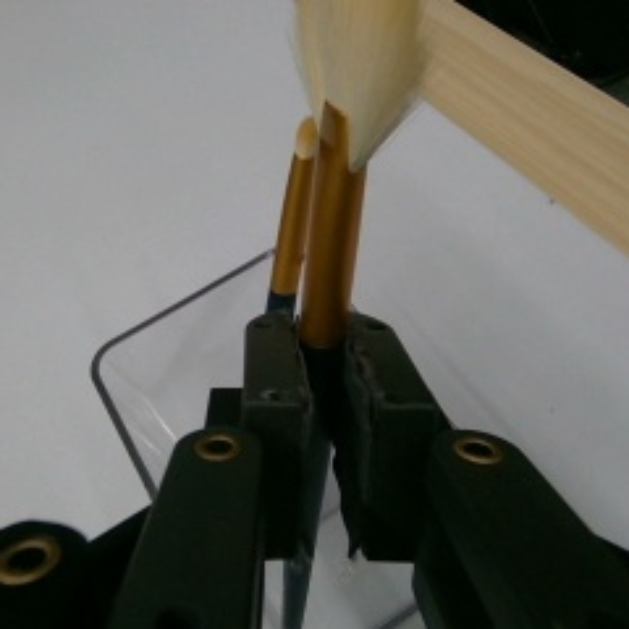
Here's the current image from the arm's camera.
At full length, the gold ferrule located at column 339, row 184 measures close to 0.04 meters.
The distance between the lens and the gold ferrule located at column 339, row 184 is 0.09 meters.
From where the picture was taken, the gold-ferruled makeup brush located at column 286, row 260 is about 0.13 meters away.
